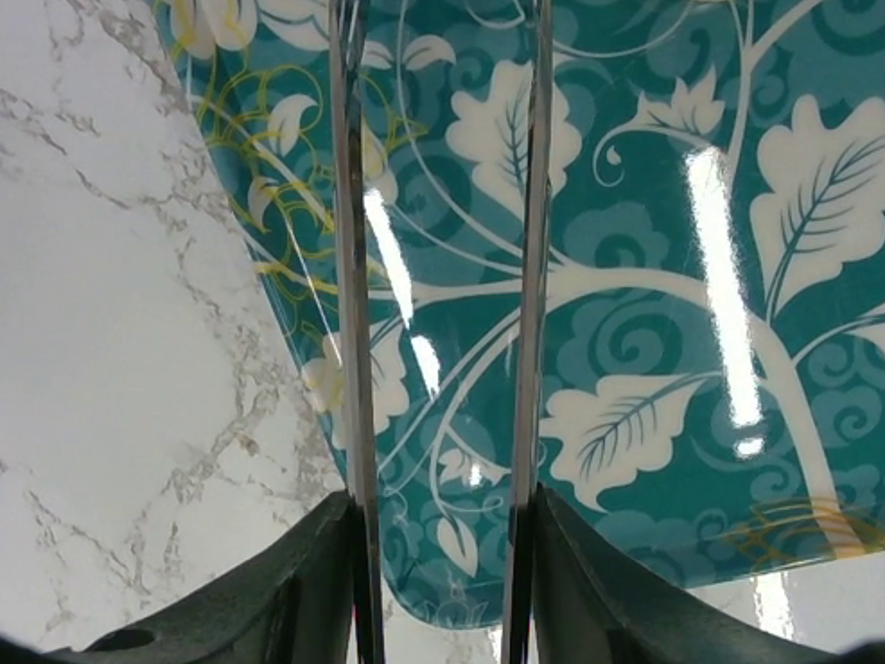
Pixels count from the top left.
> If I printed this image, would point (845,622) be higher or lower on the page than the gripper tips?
lower
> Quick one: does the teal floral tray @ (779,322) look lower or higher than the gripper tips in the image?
higher
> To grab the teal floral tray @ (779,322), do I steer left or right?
right
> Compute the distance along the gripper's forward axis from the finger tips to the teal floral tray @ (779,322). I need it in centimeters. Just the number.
7.1
